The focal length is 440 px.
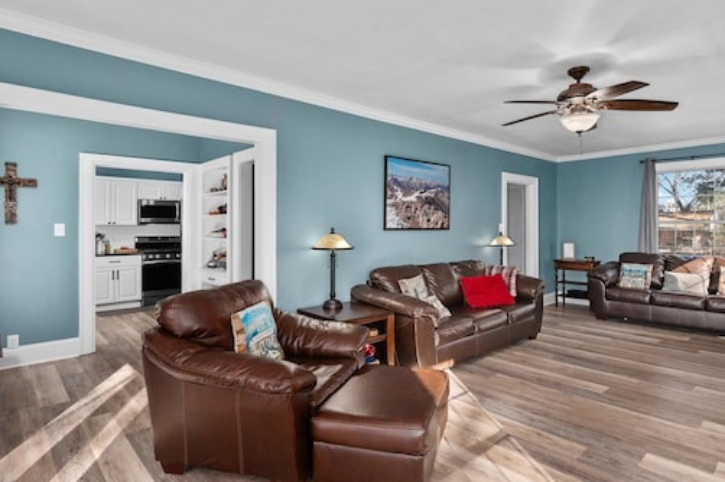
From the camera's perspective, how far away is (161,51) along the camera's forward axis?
3181mm

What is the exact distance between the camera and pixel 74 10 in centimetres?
263

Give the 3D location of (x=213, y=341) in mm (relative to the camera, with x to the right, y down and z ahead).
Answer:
(-845, 573, 2645)

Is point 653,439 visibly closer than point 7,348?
Yes

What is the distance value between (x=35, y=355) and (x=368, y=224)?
11.3 ft

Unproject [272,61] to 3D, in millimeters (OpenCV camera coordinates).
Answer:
(-660, -1340, 3338)

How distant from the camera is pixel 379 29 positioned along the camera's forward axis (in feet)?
8.94

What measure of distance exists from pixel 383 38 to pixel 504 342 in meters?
3.18

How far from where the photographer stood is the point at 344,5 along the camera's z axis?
2.43 metres

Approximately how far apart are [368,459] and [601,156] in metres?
6.44

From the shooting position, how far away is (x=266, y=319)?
2.95 metres

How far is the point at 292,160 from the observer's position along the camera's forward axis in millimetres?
3988

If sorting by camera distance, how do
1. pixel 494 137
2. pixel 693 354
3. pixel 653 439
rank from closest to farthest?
pixel 653 439
pixel 693 354
pixel 494 137

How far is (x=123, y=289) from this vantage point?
6.89 m

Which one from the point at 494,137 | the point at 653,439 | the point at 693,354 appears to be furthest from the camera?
the point at 494,137

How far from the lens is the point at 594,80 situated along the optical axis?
11.1 ft

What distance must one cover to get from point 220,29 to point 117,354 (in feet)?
11.4

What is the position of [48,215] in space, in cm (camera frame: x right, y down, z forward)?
(-311, -26, 472)

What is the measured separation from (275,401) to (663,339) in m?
4.72

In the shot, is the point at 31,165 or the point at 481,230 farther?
the point at 481,230

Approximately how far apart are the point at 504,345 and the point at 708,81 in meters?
3.02

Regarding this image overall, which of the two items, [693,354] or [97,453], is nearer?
[97,453]

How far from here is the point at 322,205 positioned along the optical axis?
4.23 metres
